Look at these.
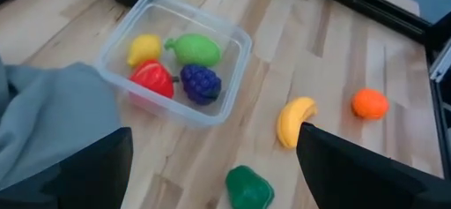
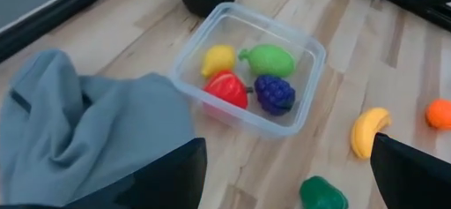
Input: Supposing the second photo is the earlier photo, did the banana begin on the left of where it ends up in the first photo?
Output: No.
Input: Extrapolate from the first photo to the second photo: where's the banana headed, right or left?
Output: Right.
